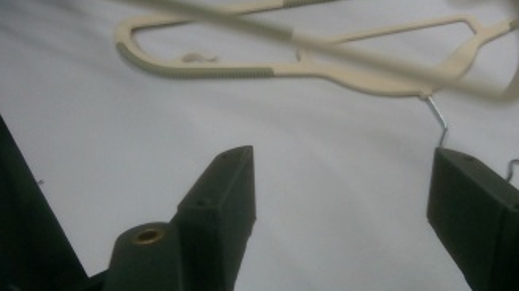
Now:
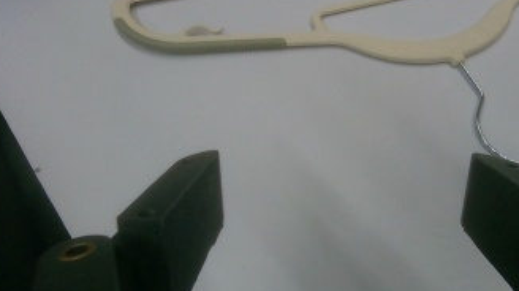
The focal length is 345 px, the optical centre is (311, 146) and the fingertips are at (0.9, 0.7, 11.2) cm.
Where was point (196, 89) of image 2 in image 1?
[191, 112]
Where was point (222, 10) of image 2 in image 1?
[216, 38]
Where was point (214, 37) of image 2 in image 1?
[208, 64]
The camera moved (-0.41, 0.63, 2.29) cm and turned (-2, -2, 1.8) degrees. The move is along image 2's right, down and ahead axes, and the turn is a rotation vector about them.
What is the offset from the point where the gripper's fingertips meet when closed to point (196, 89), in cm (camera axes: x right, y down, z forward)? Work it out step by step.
In image 1: (191, 112)
Lens distortion: small
With the camera's turn undone = (191, 112) rotated by (2, 2, -1.8) degrees = (203, 104)
Parallax in y = 104 − 89 = 15 px
Pixels from centre = 104 − 146 = -42 px
Depth = (focal length × move down − pixels from centre × move ahead) / parallax = (345 × 0.63 − (-42) × 2.29) / 15 = (217.35 − (-96.18)) / 15 = 313.53 / 15 = 20.9 cm
Right of the camera = (x − centre x) × depth / focal length = (196 − 311) × 20.9 / 345 = -7.0 cm
Down from the camera = (y − centre y) × depth / focal length = (89 − 146) × 20.9 / 345 = -3.5 cm
Offset = (right, down, depth) − fingertips = (-7.0, -3.5, 20.9) − (0.9, 0.7, 11.2) = (-7.9, -4.2, 9.7) cm
Between the fingers? no
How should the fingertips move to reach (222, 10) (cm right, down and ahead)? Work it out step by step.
In image 1: (216, 38)
Lens distortion: small
With the camera's turn undone = (216, 38) rotated by (2, 2, -1.8) degrees = (224, 29)
Parallax in y = 29 − 10 = 19 px
Pixels from centre = 29 − 146 = -117 px
Depth = (focal length × move down − pixels from centre × move ahead) / parallax = (345 × 0.63 − (-117) × 2.29) / 19 = (217.35 − (-267.93)) / 19 = 485.28 / 19 = 25.5 cm
Right of the camera = (x − centre x) × depth / focal length = (222 − 311) × 25.5 / 345 = -6.6 cm
Down from the camera = (y − centre y) × depth / focal length = (10 − 146) × 25.5 / 345 = -10.1 cm
Offset = (right, down, depth) − fingertips = (-6.6, -10.1, 25.5) − (0.9, 0.7, 11.2) = (-7.5, -10.8, 14.3) cm
Between the fingers? no
